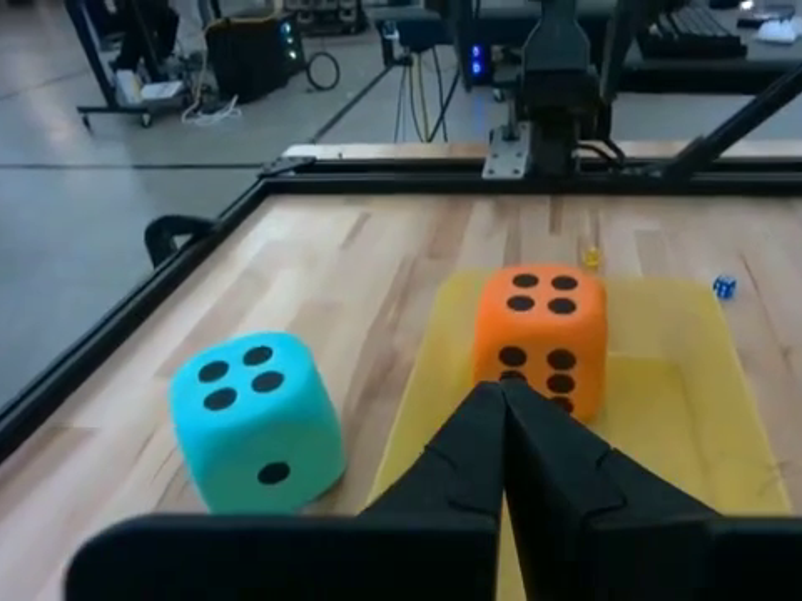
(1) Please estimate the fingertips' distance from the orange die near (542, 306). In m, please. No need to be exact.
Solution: 0.23 meters in a straight line.
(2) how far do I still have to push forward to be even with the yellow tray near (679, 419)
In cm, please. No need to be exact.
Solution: 21 centimeters forward.
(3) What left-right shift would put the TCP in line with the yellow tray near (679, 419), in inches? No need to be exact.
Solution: Approximately 5 inches to the right.
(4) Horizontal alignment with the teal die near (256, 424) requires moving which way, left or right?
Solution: Left, judging by the image.
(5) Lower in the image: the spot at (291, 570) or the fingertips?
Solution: In the image, the spot at (291, 570) appears lower than the fingertips.
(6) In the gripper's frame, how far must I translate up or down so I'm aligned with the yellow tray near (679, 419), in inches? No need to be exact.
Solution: Move 5 inches down.
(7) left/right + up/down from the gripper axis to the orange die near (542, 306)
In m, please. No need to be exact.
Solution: Move the gripper 0.04 meters to the right and 0.06 meters down.
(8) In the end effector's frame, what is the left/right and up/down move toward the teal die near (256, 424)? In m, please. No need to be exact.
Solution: Aligning the claw with the teal die near (256, 424) in the gripper's own frame takes 0.11 meters to the left and 0.10 meters down.
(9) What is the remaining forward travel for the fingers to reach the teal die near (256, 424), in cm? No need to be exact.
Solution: The teal die near (256, 424) is 14 centimeters ahead.
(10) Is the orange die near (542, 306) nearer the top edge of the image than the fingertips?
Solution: Yes.
